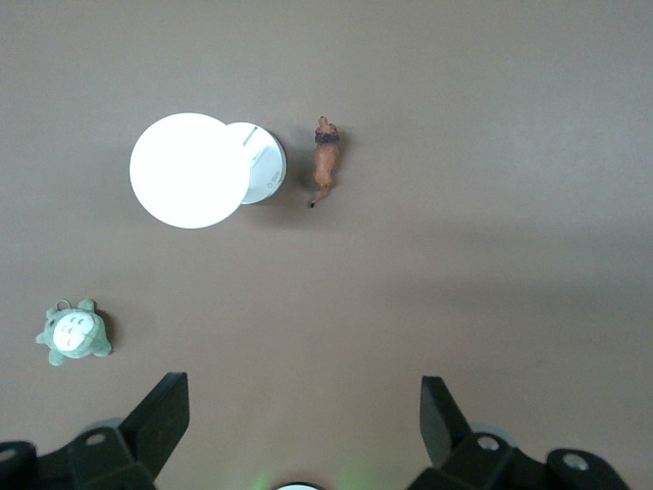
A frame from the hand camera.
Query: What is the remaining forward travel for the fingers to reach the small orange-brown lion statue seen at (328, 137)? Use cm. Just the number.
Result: 38.1
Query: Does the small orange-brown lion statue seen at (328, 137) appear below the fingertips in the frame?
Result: no
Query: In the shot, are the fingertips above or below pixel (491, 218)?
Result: below
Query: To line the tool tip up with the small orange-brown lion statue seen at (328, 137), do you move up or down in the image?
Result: up
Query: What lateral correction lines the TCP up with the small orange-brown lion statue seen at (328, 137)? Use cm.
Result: right: 0.7
